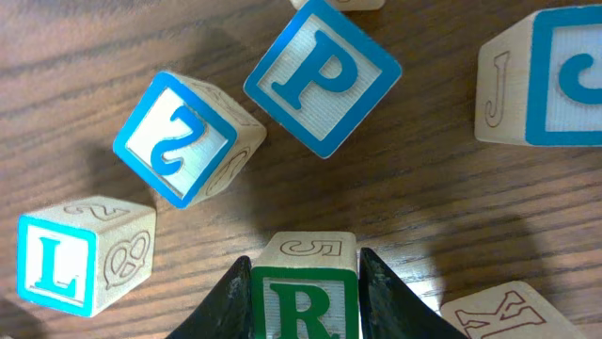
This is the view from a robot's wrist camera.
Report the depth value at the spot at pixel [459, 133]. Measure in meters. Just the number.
0.100
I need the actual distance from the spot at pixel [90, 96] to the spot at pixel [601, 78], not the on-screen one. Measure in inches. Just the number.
6.4
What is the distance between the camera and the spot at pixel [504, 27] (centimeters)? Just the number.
9.4
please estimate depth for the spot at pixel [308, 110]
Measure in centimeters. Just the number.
7.8
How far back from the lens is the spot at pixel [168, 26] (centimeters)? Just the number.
11.4
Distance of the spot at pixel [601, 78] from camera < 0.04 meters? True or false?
False.
